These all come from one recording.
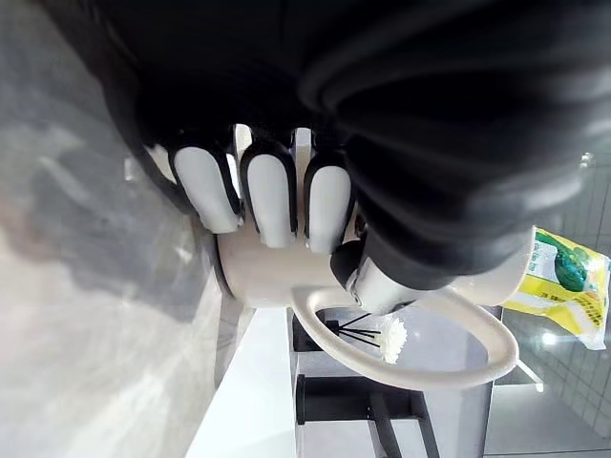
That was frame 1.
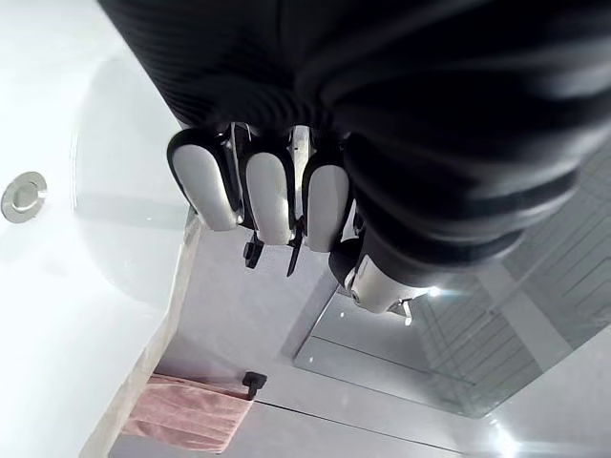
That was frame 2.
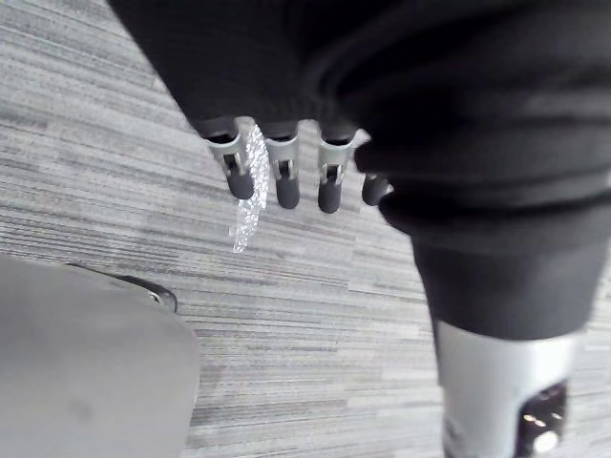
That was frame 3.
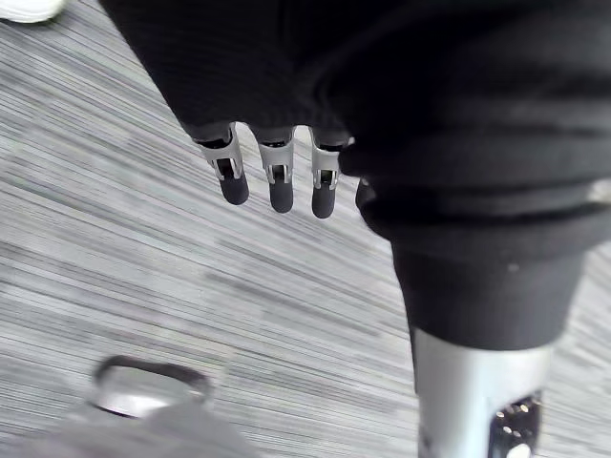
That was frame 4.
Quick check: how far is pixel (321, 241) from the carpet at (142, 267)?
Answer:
35.6 centimetres.
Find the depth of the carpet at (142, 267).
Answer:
49.9 centimetres.
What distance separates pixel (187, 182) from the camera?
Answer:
53.7 centimetres.
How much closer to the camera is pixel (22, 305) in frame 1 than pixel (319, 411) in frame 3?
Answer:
57.4 centimetres.
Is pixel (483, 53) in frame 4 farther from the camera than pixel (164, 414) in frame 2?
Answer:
No.
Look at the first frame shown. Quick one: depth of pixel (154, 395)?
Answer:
10.2 centimetres.
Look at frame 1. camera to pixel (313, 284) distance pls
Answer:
13.3 centimetres.
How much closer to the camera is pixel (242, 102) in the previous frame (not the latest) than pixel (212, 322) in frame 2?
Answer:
64.4 centimetres.
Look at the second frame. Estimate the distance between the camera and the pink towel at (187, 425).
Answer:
86.0 centimetres.
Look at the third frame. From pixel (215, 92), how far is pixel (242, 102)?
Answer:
0.8 centimetres.
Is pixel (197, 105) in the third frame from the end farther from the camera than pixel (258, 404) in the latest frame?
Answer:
No.
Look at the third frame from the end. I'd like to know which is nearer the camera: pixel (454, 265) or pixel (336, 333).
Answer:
Pixel (454, 265).
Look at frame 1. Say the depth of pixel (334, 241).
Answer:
10.5 centimetres.
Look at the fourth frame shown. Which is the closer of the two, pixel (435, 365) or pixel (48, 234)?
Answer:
Pixel (435, 365).
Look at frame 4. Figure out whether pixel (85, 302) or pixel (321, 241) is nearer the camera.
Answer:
Pixel (85, 302).
